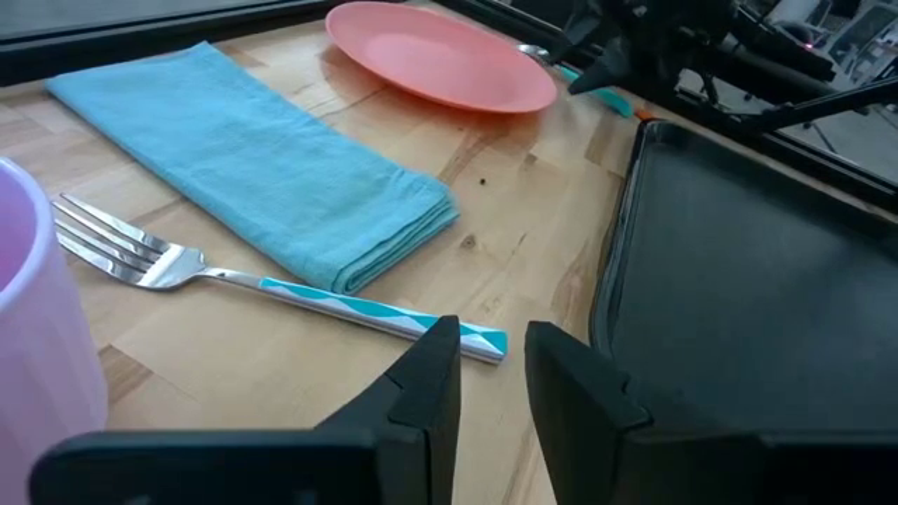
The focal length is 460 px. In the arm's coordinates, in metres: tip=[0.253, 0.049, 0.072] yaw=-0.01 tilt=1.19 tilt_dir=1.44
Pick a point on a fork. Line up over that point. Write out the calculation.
Fork: pixel (148, 261)
Spot straight below the gripper: (421, 462)
Offset right in the image ≈ -0.118 m
Offset up in the image ≈ 0.065 m
Image right, in the arm's axes = (cos(yaw), sin(yaw)) = (cos(-0.01), sin(-0.01)) = (1.000, -0.010)
Image up, in the arm's axes = (-sin(yaw), cos(yaw)) = (0.010, 1.000)
Move = offset right · image right + offset up · image up = -0.118 · (1.000, -0.010) + 0.065 · (0.010, 1.000) = (-0.117, 0.066) m
Goal = tip + move = (0.253, 0.049) + (-0.117, 0.066) = (0.136, 0.115) m
Distance to move = √((-0.117)² + 0.066²) = 0.134 m
Lined up before moving (within 0.02 m)? 0.134 ≥ 0.02, so no
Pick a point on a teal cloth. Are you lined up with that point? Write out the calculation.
Teal cloth: pixel (331, 209)
Spot straight below the gripper: (421, 462)
Offset right in the image ≈ -0.055 m
Offset up in the image ≈ 0.115 m
Image right, in the arm's axes = (cos(yaw), sin(yaw)) = (cos(-0.01), sin(-0.01)) = (1.000, -0.010)
Image up, in the arm's axes = (-sin(yaw), cos(yaw)) = (0.010, 1.000)
Move = offset right · image right + offset up · image up = -0.055 · (1.000, -0.010) + 0.115 · (0.010, 1.000) = (-0.054, 0.116) m
Goal = tip + move = (0.253, 0.049) + (-0.054, 0.116) = (0.199, 0.165) m
Distance to move = √((-0.054)² + 0.116²) = 0.128 m
Lined up (within 0.02 m)? 0.128 ≥ 0.02, so no
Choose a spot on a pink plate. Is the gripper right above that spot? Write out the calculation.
Pink plate: pixel (435, 55)
Spot straight below the gripper: (421, 462)
Offset right in the image ≈ -0.011 m (as if seen from straight overhead; perspective puts the point's pixel right of the landing spot)
Offset up in the image ≈ 0.335 m
Image right, in the arm's axes = (cos(yaw), sin(yaw)) = (cos(-0.01), sin(-0.01)) = (1.000, -0.010)
Image up, in the arm's axes = (-sin(yaw), cos(yaw)) = (0.010, 1.000)
Move = offset right · image right + offset up · image up = -0.011 · (1.000, -0.010) + 0.335 · (0.010, 1.000) = (-0.008, 0.335) m
Goal = tip + move = (0.253, 0.049) + (-0.008, 0.335) = (0.245, 0.384) m
Distance to move = √((-0.008)² + 0.335²) = 0.335 m
Lined up (within 0.02 m)? 0.335 ≥ 0.02, so no
